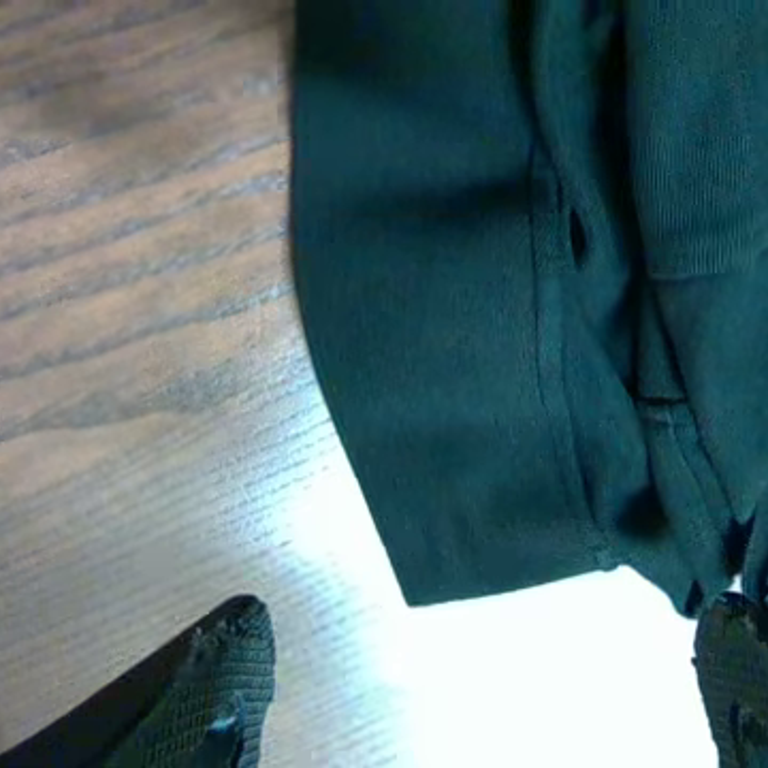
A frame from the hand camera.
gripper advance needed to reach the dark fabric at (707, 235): 3.4 in
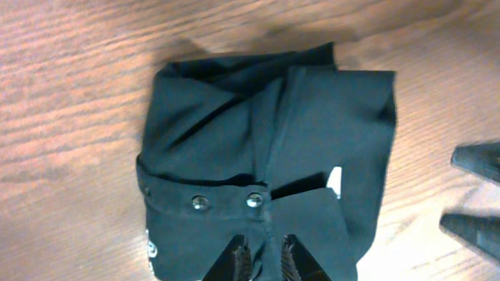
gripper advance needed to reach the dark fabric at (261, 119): 4.3 in
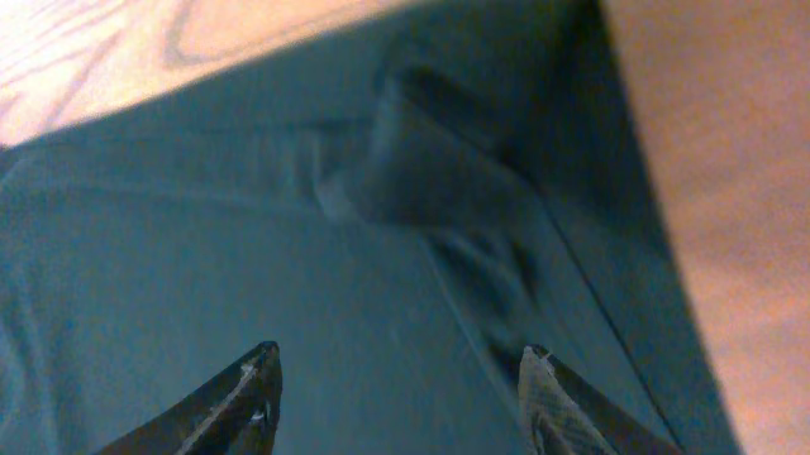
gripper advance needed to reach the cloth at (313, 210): 4.2 in
